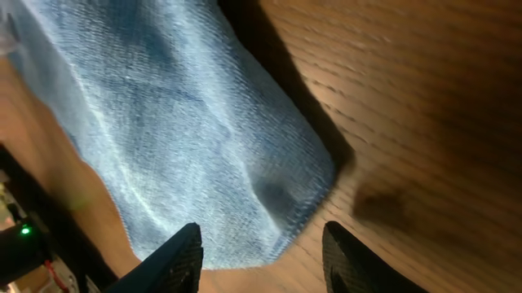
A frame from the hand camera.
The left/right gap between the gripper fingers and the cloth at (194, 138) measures 3 cm to the left.
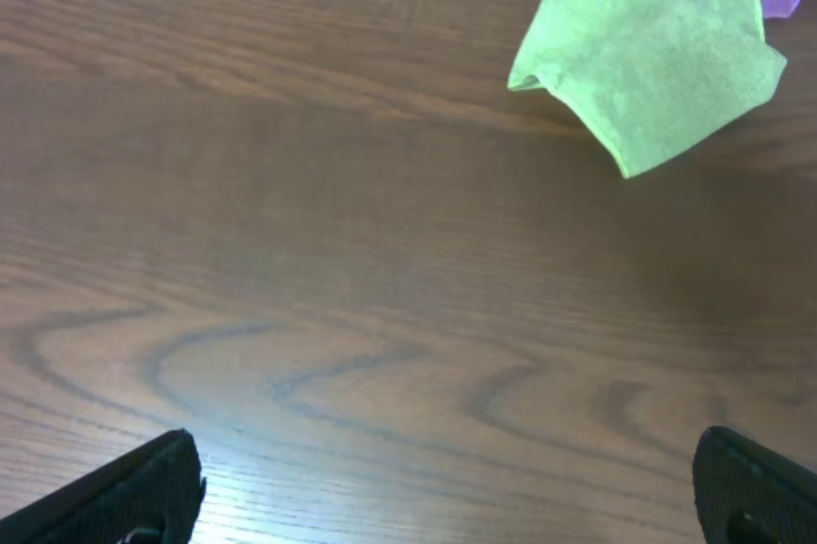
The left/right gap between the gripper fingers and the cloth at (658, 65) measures 16 cm to the right.
